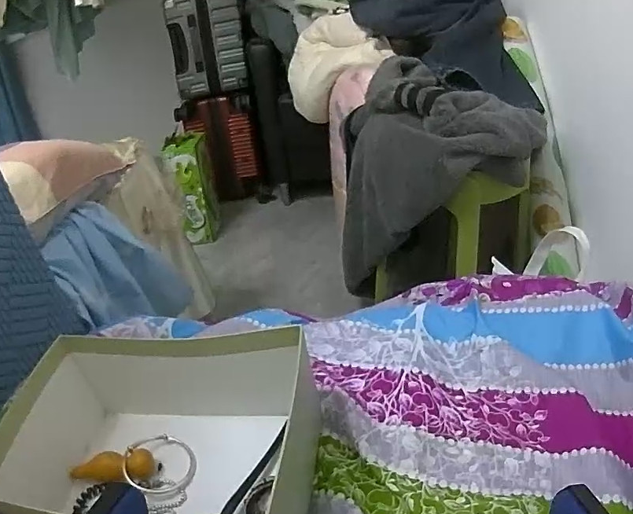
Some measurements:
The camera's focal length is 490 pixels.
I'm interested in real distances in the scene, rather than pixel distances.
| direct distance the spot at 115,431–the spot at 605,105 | 35.2 inches |
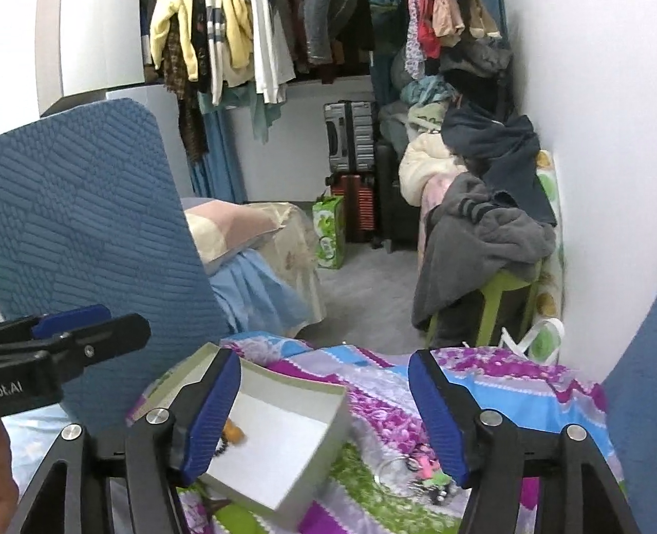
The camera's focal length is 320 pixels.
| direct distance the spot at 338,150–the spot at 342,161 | 2.6 inches |
